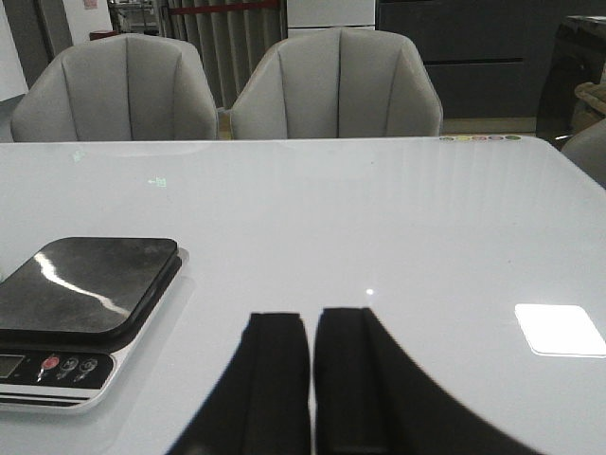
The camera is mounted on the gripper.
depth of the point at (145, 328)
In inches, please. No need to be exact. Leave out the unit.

15

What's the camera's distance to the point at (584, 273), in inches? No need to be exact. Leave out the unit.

18

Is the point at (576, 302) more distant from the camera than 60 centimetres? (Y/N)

N

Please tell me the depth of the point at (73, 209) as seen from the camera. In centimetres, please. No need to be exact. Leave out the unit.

64

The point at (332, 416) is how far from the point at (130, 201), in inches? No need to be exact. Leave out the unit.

25

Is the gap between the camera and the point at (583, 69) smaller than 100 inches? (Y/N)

Y

